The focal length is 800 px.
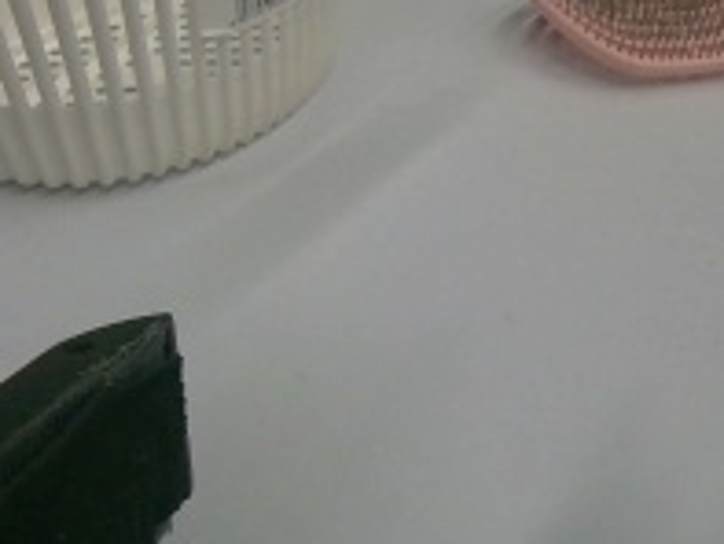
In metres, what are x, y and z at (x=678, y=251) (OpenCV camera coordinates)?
(0.101, -0.007, 0.243)

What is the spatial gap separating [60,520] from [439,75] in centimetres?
26.8

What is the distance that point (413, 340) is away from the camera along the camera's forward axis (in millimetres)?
216

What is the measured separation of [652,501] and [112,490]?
14.0 centimetres

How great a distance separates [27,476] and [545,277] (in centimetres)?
18.6

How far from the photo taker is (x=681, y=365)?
0.209 metres

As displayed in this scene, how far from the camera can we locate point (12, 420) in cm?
7.1

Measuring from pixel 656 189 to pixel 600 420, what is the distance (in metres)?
0.104

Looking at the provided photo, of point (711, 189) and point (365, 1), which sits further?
point (365, 1)

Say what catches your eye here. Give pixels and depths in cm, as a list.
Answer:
- white slatted basket (56,5): 21.3 cm
- pink hairbrush (667,9): 33.6 cm

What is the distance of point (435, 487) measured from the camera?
0.184 metres

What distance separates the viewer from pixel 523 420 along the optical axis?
0.646 feet

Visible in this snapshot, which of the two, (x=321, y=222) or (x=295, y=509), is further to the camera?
(x=321, y=222)

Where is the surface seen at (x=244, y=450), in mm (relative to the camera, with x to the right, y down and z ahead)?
(-26, 42, 192)

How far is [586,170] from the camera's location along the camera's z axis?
0.889ft

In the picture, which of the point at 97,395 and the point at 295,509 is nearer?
the point at 97,395

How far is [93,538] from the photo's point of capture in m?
0.076

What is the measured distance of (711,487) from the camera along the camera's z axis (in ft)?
0.596
